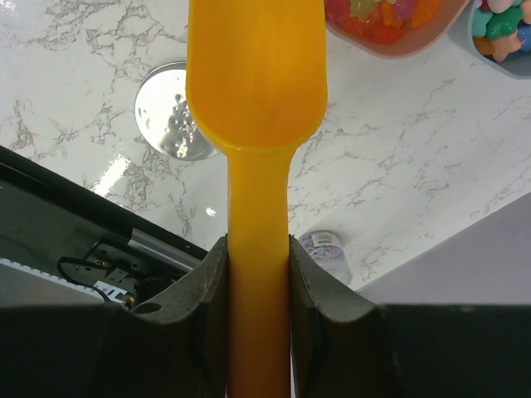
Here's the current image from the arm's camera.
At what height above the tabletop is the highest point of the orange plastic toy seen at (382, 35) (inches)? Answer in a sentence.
Measured up from the tabletop, the highest point of the orange plastic toy seen at (382, 35) is at 0.9 in.
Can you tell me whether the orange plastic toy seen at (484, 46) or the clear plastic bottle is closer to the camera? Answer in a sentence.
Looking at the orange plastic toy seen at (484, 46) and the clear plastic bottle, what sits nearer the lens is the orange plastic toy.
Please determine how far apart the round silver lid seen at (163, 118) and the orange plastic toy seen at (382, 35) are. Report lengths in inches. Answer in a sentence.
The round silver lid seen at (163, 118) and the orange plastic toy seen at (382, 35) sit about 7.1 in from each other.
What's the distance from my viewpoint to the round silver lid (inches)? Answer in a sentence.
Looking through the camera, the round silver lid is about 10.6 in away.
